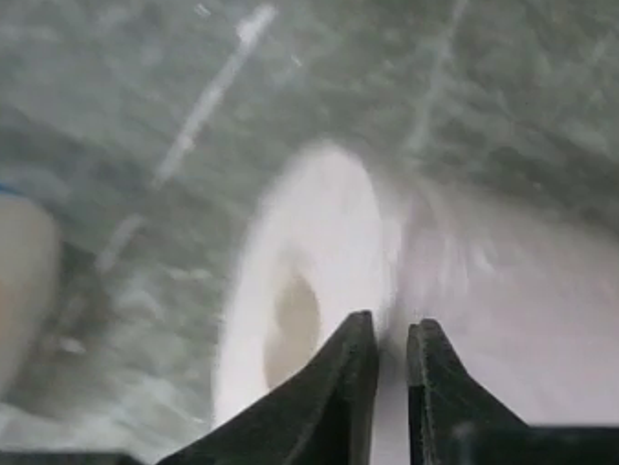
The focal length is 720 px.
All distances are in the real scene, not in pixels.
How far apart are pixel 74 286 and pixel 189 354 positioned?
6.3cm

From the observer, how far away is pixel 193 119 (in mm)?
338

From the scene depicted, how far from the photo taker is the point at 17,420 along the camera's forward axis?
1.100 feet

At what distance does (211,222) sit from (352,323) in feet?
0.65

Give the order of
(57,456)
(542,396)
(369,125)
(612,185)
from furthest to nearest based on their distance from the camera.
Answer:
(369,125)
(612,185)
(542,396)
(57,456)

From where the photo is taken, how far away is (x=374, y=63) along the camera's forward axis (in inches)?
12.63

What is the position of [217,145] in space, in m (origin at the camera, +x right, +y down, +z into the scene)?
(-0.040, -0.039, 0.333)

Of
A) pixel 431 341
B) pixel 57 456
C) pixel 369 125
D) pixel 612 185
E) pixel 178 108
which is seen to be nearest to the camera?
pixel 57 456

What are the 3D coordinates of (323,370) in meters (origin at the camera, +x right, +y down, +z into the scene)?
(0.002, 0.021, 0.109)

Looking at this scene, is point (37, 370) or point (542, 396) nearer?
point (542, 396)

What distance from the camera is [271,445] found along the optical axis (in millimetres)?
81

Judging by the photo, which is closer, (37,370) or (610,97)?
(610,97)

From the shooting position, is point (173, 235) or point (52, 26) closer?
point (173, 235)

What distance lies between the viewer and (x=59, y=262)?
0.34 meters

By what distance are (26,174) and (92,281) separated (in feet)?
0.20

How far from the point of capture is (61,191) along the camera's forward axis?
0.35m

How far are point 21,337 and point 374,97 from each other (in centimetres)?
18.2

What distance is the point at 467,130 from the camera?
0.30 m

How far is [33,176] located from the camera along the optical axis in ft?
1.16

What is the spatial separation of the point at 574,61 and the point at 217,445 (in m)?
0.27

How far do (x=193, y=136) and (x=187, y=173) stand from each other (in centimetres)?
1.7

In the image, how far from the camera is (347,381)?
0.344 ft

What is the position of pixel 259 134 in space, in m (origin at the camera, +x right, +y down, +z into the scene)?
(-0.022, -0.044, 0.329)
